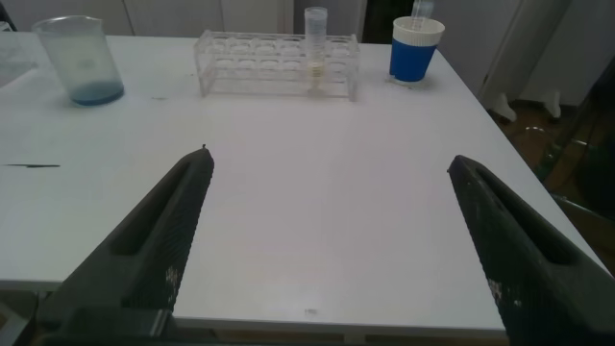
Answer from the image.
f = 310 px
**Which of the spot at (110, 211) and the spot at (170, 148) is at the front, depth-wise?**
Pretty sure it's the spot at (110, 211).

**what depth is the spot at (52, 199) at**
The depth is 318 millimetres.

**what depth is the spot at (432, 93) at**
Looks like 502 millimetres.

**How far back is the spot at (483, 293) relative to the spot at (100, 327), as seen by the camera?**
The spot at (483, 293) is farther by 195 millimetres.

